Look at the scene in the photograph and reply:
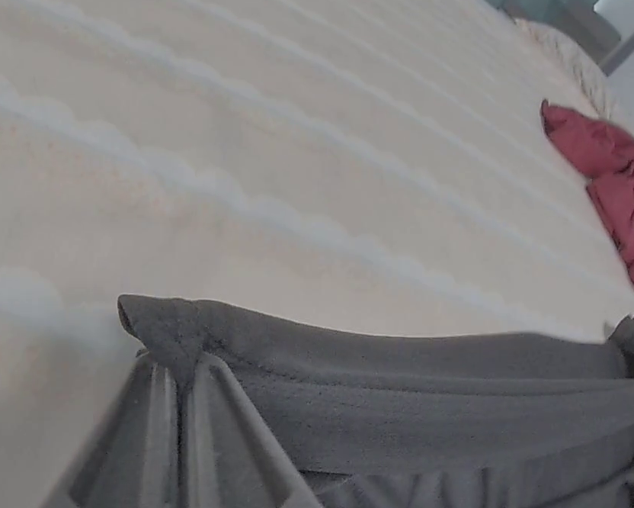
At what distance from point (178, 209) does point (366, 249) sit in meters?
0.102

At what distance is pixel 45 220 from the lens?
0.117 m

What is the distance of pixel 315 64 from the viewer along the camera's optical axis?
27.8 cm

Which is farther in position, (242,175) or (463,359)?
(463,359)

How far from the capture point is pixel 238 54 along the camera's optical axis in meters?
0.227

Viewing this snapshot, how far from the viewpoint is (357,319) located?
0.624ft

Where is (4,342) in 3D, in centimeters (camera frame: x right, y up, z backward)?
(-9.0, -3.3, -9.6)

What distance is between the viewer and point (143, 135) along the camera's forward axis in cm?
15.8

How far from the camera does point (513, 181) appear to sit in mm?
399

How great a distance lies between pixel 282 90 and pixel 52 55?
0.141 m

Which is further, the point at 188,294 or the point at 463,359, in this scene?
the point at 463,359

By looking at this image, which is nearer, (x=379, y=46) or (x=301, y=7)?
(x=301, y=7)

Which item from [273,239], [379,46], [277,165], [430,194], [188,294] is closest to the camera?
[188,294]

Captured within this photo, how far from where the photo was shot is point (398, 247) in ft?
0.766

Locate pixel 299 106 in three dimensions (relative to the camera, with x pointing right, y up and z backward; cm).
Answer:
(-0.8, 9.1, -23.8)

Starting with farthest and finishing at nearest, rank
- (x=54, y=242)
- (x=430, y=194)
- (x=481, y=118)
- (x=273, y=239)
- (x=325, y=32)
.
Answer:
(x=481, y=118)
(x=325, y=32)
(x=430, y=194)
(x=273, y=239)
(x=54, y=242)

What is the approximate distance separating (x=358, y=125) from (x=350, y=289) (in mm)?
127

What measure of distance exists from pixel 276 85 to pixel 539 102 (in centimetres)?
65.2

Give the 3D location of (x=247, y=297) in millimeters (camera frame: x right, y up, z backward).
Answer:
(-27, -17, -159)

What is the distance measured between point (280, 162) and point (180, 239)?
78 millimetres

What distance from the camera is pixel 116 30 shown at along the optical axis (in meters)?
0.174

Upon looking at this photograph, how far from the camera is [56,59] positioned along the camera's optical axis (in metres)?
0.143

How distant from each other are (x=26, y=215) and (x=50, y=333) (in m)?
0.044
